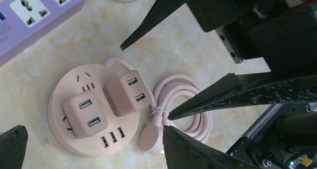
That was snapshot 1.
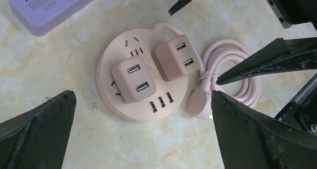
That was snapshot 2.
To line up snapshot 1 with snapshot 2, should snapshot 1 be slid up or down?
up

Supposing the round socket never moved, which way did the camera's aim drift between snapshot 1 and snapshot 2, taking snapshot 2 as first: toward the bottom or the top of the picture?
the top

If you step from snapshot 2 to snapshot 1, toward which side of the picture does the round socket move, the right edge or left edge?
left edge

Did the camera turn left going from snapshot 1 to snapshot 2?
yes

